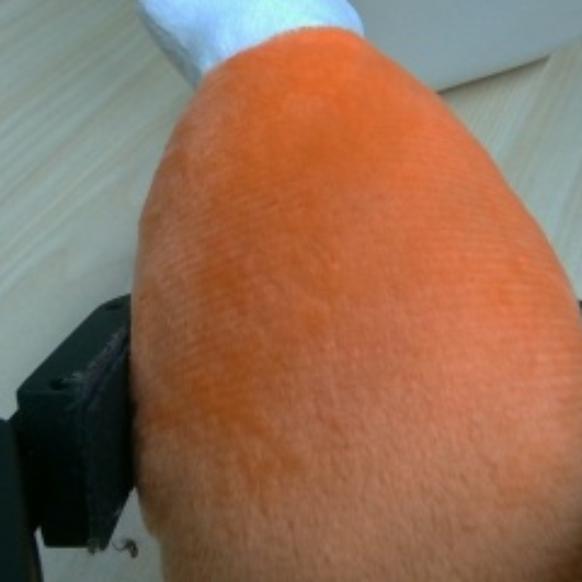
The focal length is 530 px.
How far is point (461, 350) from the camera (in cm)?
6.3
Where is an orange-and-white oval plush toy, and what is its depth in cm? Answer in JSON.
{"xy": [367, 425], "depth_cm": 6.0}
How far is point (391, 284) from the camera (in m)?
0.064
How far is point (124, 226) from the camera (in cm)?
19.0
